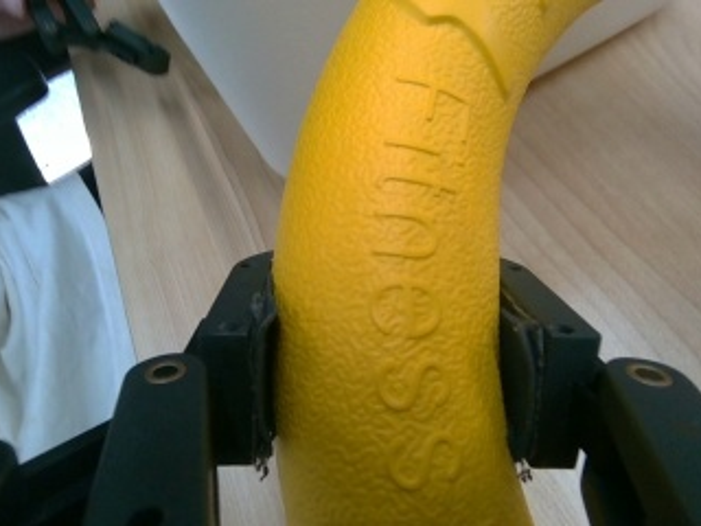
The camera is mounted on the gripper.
Of the spot at pixel x=636, y=454 and the spot at pixel x=601, y=277, the one sitting further away is the spot at pixel x=601, y=277.
In the depth comparison of the spot at pixel x=270, y=489 and the spot at pixel x=388, y=402, the closer one is the spot at pixel x=388, y=402.
The distance from the camera to the spot at pixel x=226, y=174 comes out to 11 inches.
In this image, the depth of the spot at pixel x=366, y=198 is roughly 3 inches.
The estimated depth of the spot at pixel x=651, y=353 from the camera is 7 inches.
